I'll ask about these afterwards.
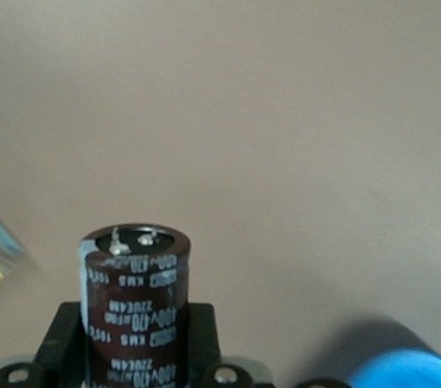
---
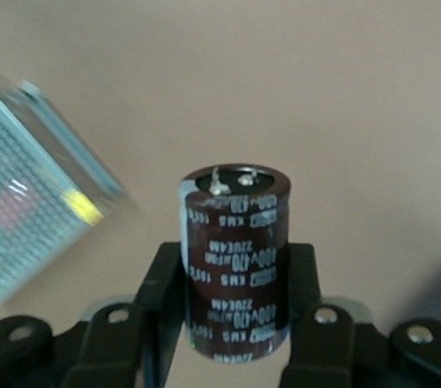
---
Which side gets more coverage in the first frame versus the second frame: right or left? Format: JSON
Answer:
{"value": "right"}
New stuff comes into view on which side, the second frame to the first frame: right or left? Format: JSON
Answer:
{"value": "right"}
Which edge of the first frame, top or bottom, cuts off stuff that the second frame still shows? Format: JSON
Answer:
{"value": "bottom"}
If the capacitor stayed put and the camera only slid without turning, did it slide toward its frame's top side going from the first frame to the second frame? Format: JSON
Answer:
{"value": "no"}
